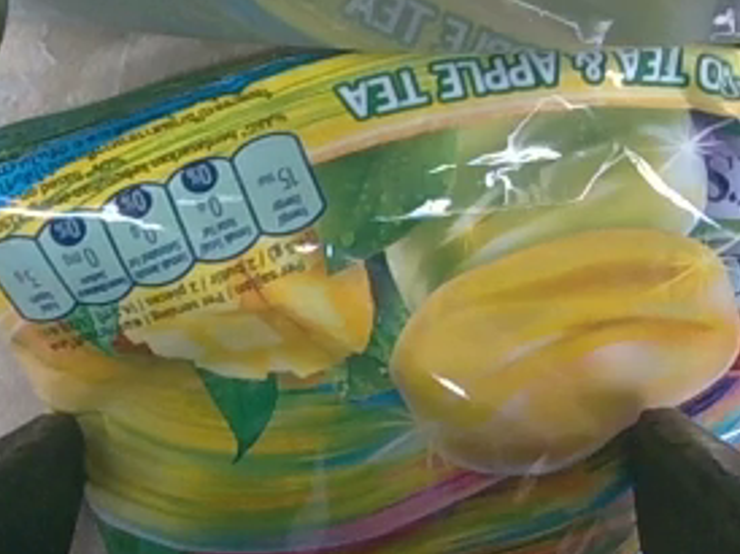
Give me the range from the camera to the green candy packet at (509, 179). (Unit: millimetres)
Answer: around 130 millimetres
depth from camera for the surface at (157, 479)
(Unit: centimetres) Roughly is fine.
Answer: around 13 centimetres
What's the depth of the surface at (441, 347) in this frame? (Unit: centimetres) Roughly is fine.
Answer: around 13 centimetres
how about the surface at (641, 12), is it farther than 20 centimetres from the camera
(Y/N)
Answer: N
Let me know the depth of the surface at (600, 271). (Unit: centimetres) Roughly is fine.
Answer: around 13 centimetres
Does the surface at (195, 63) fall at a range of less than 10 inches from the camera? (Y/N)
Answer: Y
